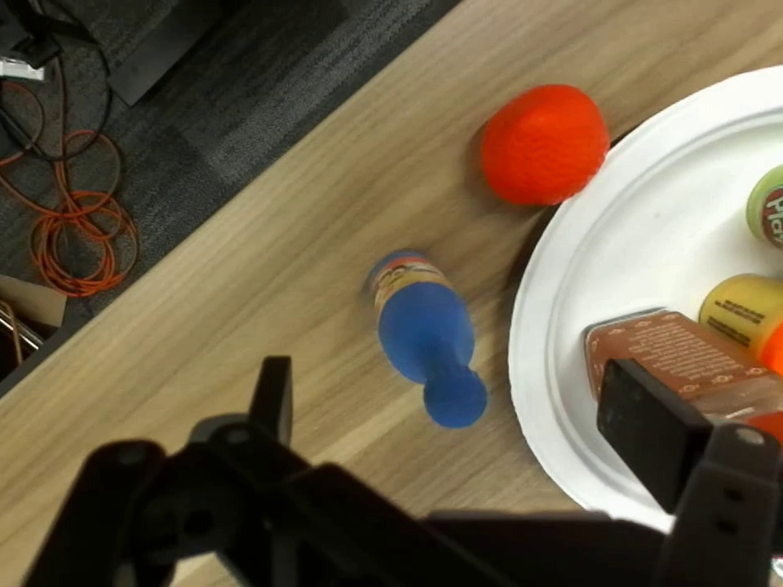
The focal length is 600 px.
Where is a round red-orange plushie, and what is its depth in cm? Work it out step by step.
Pixel: (546, 139)
Edge pixels: (516, 97), (570, 195)
Span in the image = sqrt((570 - 516)**2 + (195 - 97)**2) = 112 px
Real span ~ 4.1 cm
Depth = focal length * real span / span in the image = 600 * 4.1 / 112 = 22.0 cm
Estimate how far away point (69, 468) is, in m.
0.29
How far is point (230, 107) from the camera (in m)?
1.34
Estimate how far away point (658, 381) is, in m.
0.14
